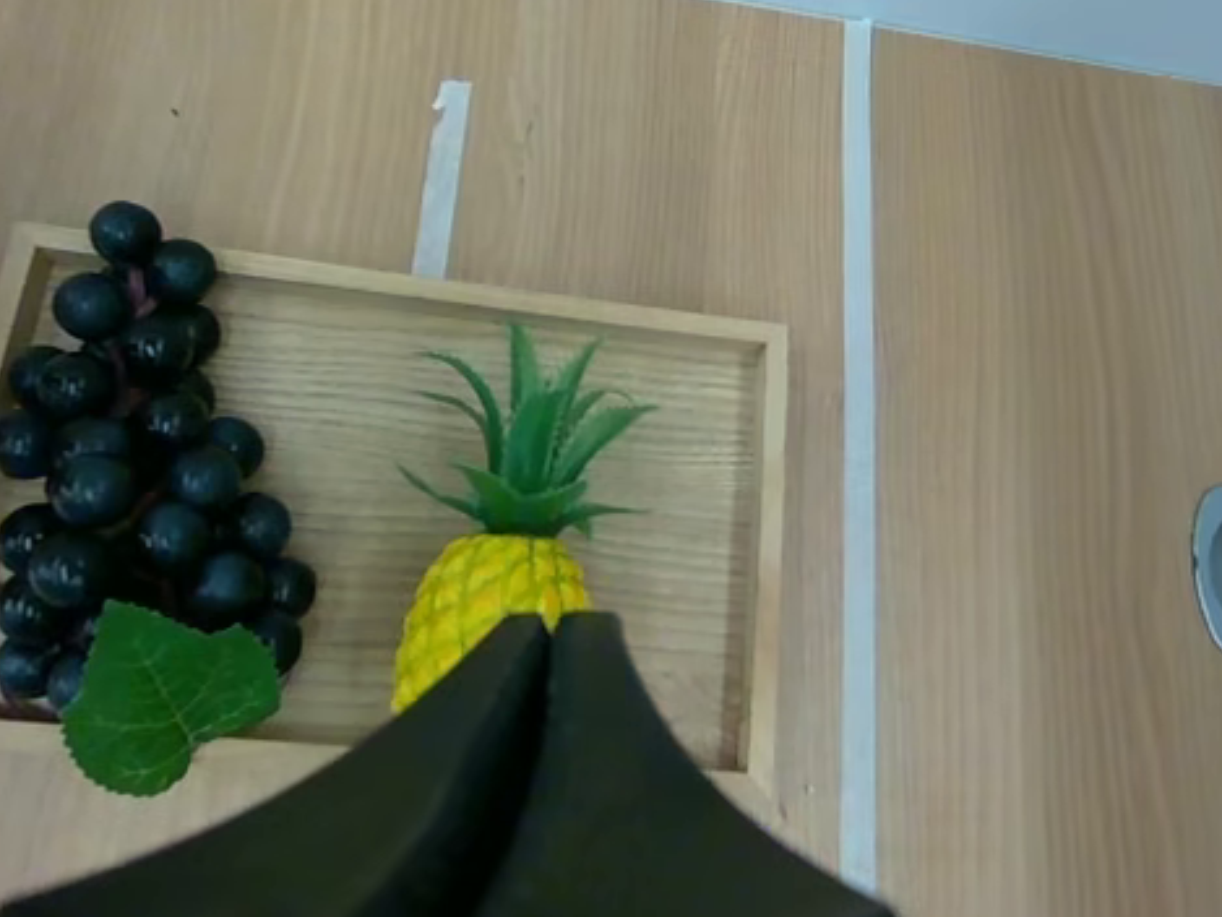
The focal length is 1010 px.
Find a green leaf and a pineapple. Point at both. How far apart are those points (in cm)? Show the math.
Green leaf: pixel (165, 686), depth ~ 27.3 cm
Pineapple: pixel (514, 569), depth ~ 28.4 cm
Offset across the image ~ 9.8 cm
Depth offset = 28.4 - 27.3 = 1.1 cm
Total distance = sqrt(offset across the image**2 + depth offset**2) = sqrt(9.8**2 + 1.1**2) = 9.9 cm
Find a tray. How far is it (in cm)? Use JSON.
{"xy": [316, 366], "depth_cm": 34.6}
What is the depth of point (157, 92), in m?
0.375
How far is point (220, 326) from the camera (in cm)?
33.4
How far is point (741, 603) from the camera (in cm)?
34.8
